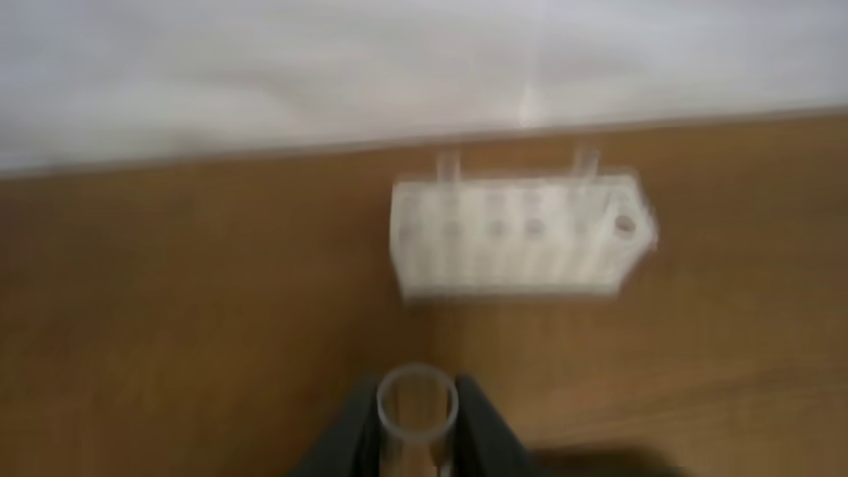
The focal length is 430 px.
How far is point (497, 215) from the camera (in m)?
0.31
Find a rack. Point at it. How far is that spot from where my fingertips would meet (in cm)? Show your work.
Where the fingertips would meet: at (415, 398), depth ≈ 9.6 cm
Rack: at (516, 239), depth ≈ 31.5 cm
Forward = object depth − fingertip depth = 31.5 − 9.6 = 21.9 cm
Right of the fingertips ≈ 7.4 cm
Down from the fingertips ≈ -3.6 cm
Total distance = √(forward² + right² + down²) = √(21.9² + 7.4² + (-3.6)²) = 23.4 cm
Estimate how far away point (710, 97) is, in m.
0.44
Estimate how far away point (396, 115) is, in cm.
45.8
